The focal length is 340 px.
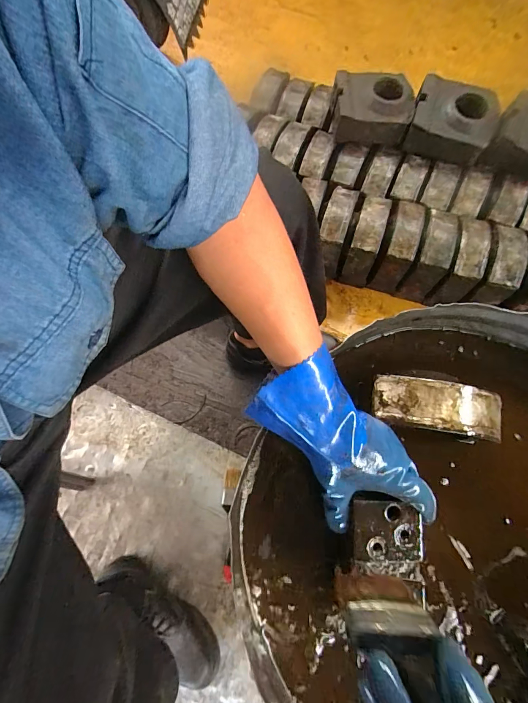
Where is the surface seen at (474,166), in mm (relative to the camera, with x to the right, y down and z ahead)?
(506, -445, 811)

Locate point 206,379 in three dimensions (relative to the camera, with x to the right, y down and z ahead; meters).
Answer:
(-0.141, 0.070, 0.835)

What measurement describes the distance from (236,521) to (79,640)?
19.5 centimetres

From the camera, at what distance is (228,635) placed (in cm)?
66.0

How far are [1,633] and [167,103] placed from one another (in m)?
0.453

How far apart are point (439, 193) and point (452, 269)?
0.202 m

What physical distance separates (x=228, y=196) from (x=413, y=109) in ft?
2.630

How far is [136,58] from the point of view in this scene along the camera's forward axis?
0.182m

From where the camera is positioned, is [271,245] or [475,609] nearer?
[271,245]

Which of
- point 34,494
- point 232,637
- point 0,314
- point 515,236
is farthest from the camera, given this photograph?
point 515,236

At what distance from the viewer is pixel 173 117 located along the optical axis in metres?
0.208

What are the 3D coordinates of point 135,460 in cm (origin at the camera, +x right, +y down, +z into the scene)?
(-29.2, 24.8, 77.1)

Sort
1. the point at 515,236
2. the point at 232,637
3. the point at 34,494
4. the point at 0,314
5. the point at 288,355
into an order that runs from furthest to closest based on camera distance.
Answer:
the point at 515,236 > the point at 232,637 > the point at 34,494 > the point at 288,355 > the point at 0,314

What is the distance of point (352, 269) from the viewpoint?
2.832 ft

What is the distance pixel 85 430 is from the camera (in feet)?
2.633

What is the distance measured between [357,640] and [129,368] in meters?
0.736

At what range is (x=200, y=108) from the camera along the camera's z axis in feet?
0.736

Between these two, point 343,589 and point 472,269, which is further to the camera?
point 472,269

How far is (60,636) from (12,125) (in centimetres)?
42.4

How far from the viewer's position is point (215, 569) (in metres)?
0.694

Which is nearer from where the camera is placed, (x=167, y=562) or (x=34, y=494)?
(x=34, y=494)

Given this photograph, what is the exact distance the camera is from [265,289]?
0.302 meters

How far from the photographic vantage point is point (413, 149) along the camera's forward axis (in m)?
0.831
